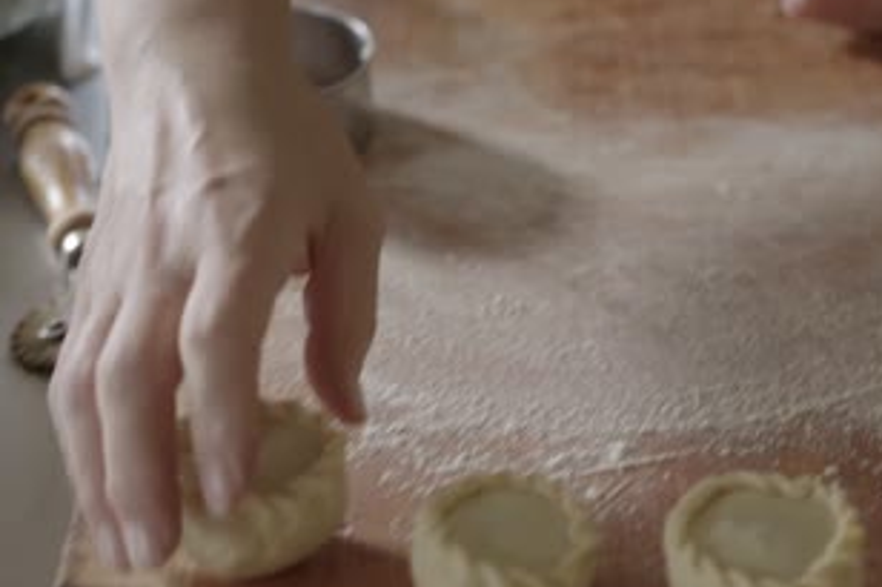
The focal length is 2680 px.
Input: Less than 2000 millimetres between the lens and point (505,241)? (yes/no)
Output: Yes
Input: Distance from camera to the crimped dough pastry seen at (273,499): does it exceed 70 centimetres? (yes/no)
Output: Yes
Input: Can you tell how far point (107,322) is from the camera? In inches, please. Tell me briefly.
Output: Point (107,322) has a depth from the camera of 32.1 inches.
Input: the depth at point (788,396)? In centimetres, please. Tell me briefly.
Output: Along the camera's viewing axis, point (788,396) is 97.7 centimetres out.
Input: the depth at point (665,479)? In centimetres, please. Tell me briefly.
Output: In this image, the depth of point (665,479) is roughly 93.3 centimetres.
